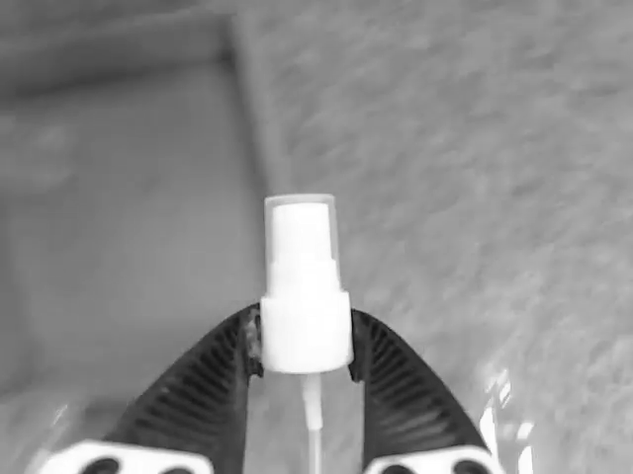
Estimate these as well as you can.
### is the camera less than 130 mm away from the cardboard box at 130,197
no

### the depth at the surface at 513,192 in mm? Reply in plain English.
Seen from the camera, the surface at 513,192 lies at a depth of 215 mm.

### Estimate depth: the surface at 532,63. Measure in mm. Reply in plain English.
The surface at 532,63 lies at roughly 210 mm from the camera.

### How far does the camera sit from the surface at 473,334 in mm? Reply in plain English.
Along the camera's viewing axis, the surface at 473,334 is 221 mm out.

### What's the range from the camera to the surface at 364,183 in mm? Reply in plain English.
In camera coordinates, the surface at 364,183 has a depth of 217 mm.

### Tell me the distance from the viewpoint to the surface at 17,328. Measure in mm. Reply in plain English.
The distance from the camera to the surface at 17,328 is 209 mm.

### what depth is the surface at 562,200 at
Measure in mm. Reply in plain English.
The camera sees the surface at 562,200 at a depth of 215 mm.

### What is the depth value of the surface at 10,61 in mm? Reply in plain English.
The surface at 10,61 sits 186 mm from the camera.

